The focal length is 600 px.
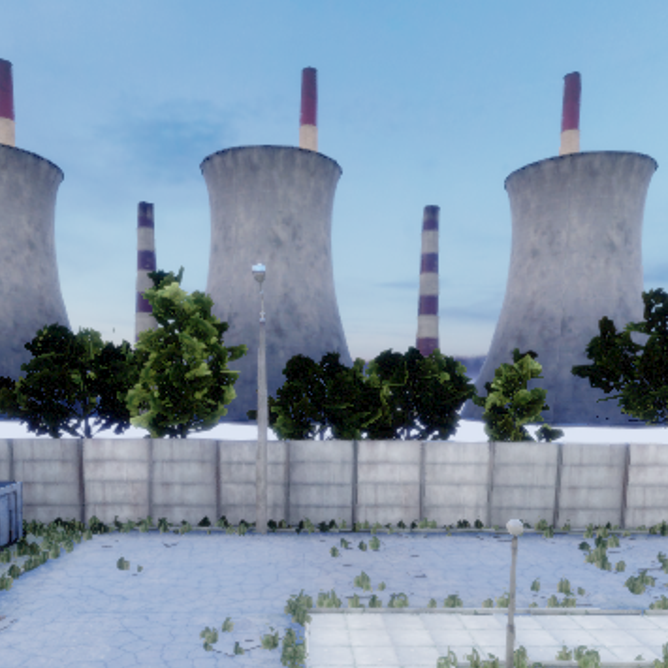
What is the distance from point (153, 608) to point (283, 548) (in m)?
7.00

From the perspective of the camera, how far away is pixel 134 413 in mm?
27570

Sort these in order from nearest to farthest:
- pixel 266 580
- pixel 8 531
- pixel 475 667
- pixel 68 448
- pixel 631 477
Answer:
1. pixel 475 667
2. pixel 266 580
3. pixel 8 531
4. pixel 68 448
5. pixel 631 477

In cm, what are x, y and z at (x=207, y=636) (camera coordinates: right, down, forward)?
(-294, 707, 1287)

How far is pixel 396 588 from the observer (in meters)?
17.2

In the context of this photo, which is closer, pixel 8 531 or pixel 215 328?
pixel 8 531

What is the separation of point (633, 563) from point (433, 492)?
793 centimetres

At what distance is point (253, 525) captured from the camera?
78.7ft

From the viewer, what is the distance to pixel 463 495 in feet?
83.1

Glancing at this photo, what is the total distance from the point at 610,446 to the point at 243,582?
1699 centimetres

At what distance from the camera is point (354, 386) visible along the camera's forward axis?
28324mm

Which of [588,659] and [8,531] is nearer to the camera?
[588,659]

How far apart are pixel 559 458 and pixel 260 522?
12956mm

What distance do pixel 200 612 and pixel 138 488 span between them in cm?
1079

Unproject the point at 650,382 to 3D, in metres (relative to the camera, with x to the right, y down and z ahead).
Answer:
(15.79, 2.76, 31.07)

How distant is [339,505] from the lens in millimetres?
24953

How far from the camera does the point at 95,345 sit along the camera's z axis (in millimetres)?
31739

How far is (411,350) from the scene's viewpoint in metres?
30.2

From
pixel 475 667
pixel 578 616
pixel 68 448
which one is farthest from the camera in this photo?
pixel 68 448

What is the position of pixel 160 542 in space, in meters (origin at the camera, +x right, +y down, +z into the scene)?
(-6.65, 8.06, 21.70)

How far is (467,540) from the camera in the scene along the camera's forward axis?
75.6 feet

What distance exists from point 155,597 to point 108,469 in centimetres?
986

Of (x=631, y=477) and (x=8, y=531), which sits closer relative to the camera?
(x=8, y=531)
